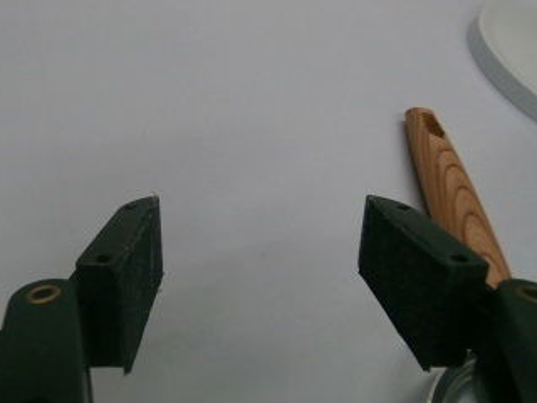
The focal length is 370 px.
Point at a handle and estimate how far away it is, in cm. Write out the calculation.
Position in the image: (455, 197)
Edges: (427, 208), (474, 187)
Apparent span = sqrt((474 - 427)**2 + (208 - 187)**2) = 51 px
Real span ~ 2.1 cm
Depth = focal length * real span / apparent span = 370 * 2.1 / 51 = 15.2 cm
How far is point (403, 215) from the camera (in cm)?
8.8
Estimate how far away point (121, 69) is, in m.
0.206
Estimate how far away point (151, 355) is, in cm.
12.1
